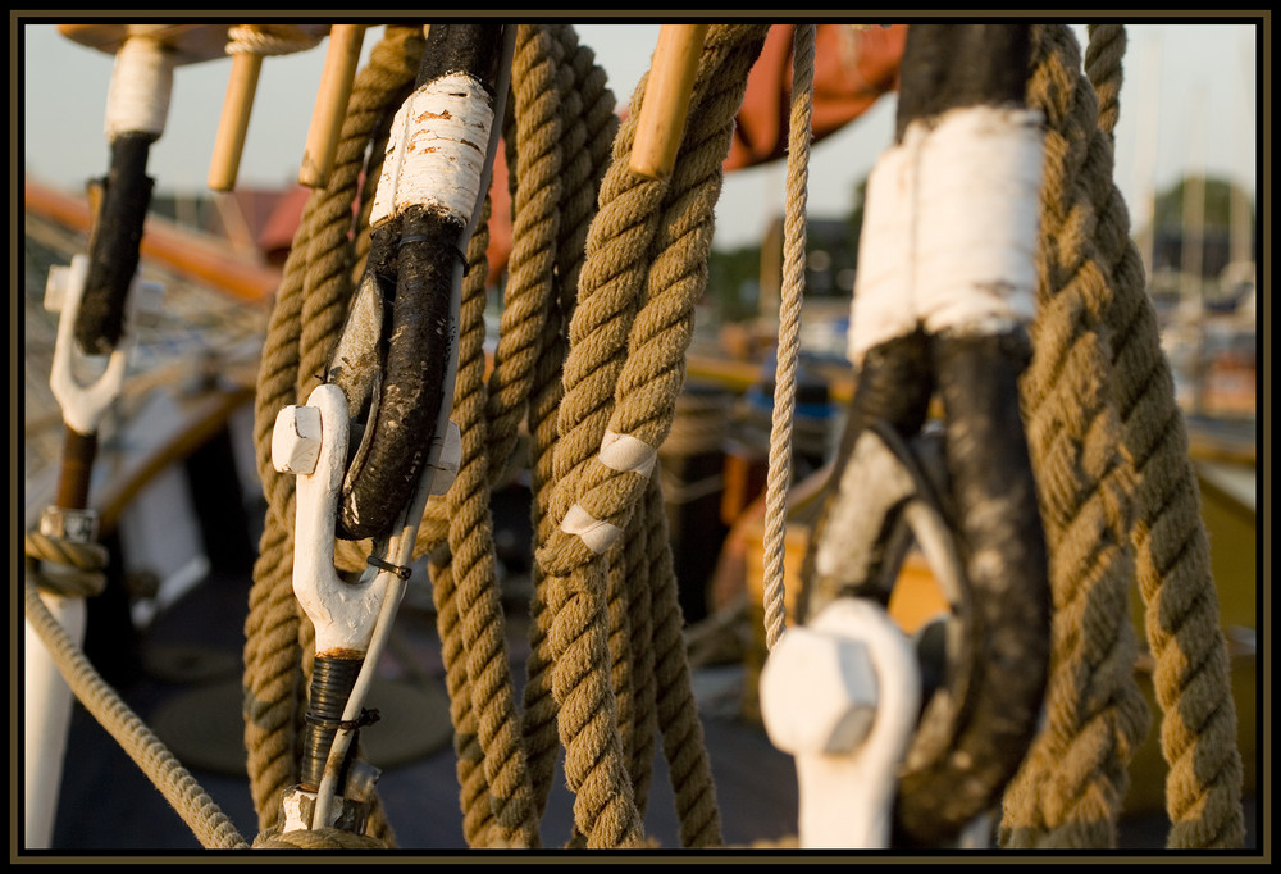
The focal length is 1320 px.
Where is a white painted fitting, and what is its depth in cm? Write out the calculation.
Pixel: (317, 542)
Endpoints: (319, 386), (340, 650)
Size in pixels = √((340 - 319)² + (650 - 386)²) = 265 px
Physical size ≈ 15.5 cm
Depth = focal length · physical size / size in pixels = 1320 · 15.5 / 265 = 77.2 cm
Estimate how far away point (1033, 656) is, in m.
0.546
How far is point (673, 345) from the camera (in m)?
0.785
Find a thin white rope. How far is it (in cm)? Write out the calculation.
Pixel: (789, 327)
Endpoints: (769, 645), (805, 24)
Size in pixels = √((805 - 769)² + (645 - 24)²) = 622 px
Physical size ≈ 34.2 cm
Depth = focal length · physical size / size in pixels = 1320 · 34.2 / 622 = 72.6 cm
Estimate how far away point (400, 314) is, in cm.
78.6
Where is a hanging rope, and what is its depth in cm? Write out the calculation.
Pixel: (1170, 538)
Endpoints: (1093, 32), (1215, 846)
Size in pixels = √((1215 - 1093)² + (846 - 32)²) = 823 px
Physical size ≈ 42.1 cm
Depth = focal length · physical size / size in pixels = 1320 · 42.1 / 823 = 67.5 cm
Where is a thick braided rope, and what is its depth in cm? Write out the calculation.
Pixel: (641, 385)
Endpoints: (583, 833), (718, 26)
Size in pixels = √((718 - 583)² + (833 - 26)²) = 818 px
Physical size ≈ 50.3 cm
Depth = focal length · physical size / size in pixels = 1320 · 50.3 / 818 = 81.2 cm
